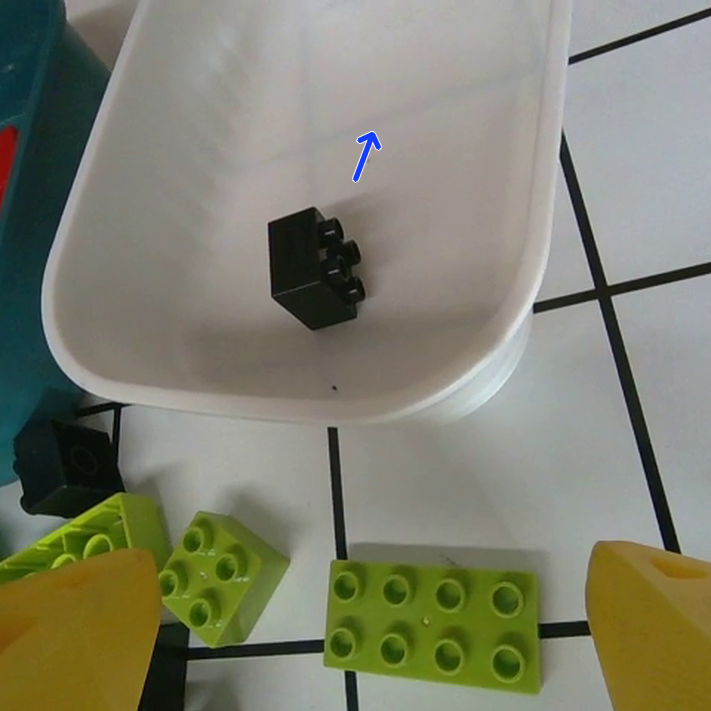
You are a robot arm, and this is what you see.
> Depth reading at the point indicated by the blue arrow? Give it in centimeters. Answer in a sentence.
The distance from the camera to the point indicated by the blue arrow comes out to 24.6 centimeters.
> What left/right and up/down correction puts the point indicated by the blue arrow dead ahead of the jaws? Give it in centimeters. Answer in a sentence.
The gripper is lined up with the point indicated by the blue arrow once it moves 0.4 centimeters to the right and 4.8 centimeters up.
